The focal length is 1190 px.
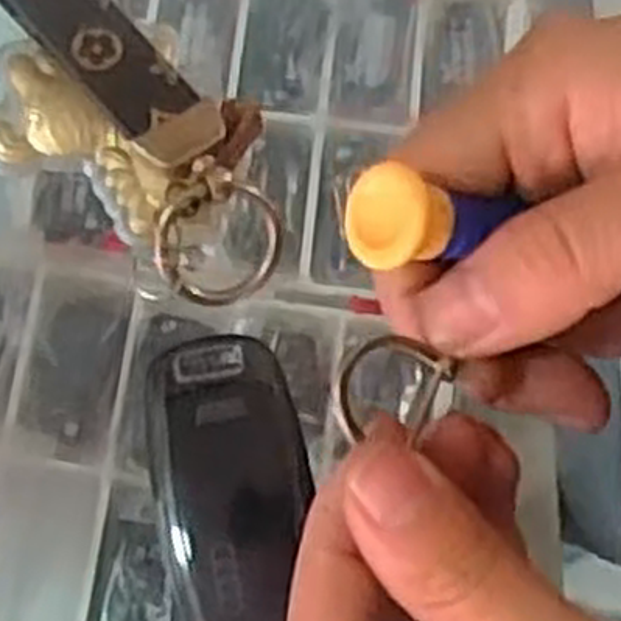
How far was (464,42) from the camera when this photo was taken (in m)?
0.605

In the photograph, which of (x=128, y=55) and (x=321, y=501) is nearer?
(x=321, y=501)

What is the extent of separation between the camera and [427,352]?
0.691 ft

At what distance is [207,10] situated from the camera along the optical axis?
0.597 m

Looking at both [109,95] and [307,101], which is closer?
[109,95]

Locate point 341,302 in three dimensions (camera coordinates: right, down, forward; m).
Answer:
(0.014, -0.004, 0.557)

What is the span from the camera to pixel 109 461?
50.6 cm

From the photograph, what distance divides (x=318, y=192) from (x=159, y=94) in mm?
296

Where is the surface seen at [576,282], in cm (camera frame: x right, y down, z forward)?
(4.3, -0.5, 19.9)

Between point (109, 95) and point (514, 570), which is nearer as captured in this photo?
point (514, 570)

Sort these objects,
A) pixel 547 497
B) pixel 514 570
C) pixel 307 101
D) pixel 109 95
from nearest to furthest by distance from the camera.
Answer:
pixel 514 570, pixel 109 95, pixel 547 497, pixel 307 101

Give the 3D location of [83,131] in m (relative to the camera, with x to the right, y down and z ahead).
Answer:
(-0.057, -0.045, 0.293)

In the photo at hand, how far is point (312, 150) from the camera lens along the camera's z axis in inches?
22.80

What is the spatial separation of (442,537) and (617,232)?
0.186ft

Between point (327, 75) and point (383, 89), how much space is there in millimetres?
30

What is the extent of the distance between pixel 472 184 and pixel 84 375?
33.4 centimetres

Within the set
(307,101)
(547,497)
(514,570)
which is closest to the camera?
(514,570)

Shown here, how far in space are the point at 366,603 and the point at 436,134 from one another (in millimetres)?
81

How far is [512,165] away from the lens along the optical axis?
21.2 cm

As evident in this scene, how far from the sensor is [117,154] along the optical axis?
293 millimetres

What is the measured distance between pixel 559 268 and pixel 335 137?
388mm

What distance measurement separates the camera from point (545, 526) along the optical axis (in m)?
0.324

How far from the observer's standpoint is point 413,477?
0.656ft
